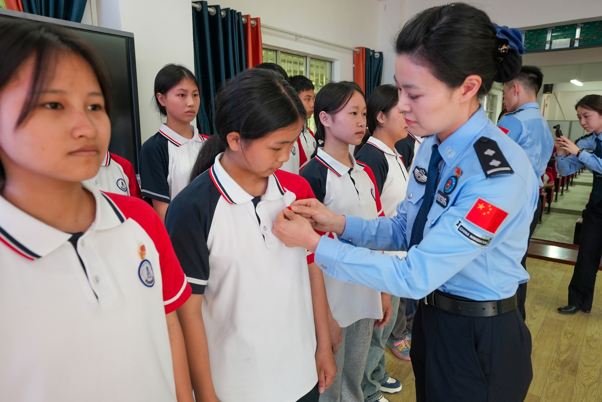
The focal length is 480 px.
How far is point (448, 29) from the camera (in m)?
0.886
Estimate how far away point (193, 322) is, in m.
0.881
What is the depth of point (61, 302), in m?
0.622
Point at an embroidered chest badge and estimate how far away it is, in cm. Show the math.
Pixel: (145, 268)
Edge pixels: (141, 245), (149, 287)
Size in the image = √((149 − 141)² + (287 − 245)²) = 43 px
Real size ≈ 6.4 cm
Distance = focal length × real size ÷ size in the image = 480 × 6.4 ÷ 43 = 71.4 cm
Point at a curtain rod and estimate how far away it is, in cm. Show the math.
Pixel: (309, 38)
Edge pixels: (261, 24), (359, 51)
Size in the image = √((359 − 261)² + (51 − 24)²) = 102 px
Real size ≈ 77.7 cm
Distance = focal length × real size ÷ size in the image = 480 × 77.7 ÷ 102 = 365.6 cm
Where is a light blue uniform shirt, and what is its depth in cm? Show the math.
Pixel: (443, 228)
Edge pixels: (336, 279), (533, 176)
Size in the image = √((533 − 336)² + (279 − 176)²) = 222 px
Real size ≈ 43.3 cm
Distance = focal length × real size ÷ size in the image = 480 × 43.3 ÷ 222 = 93.6 cm
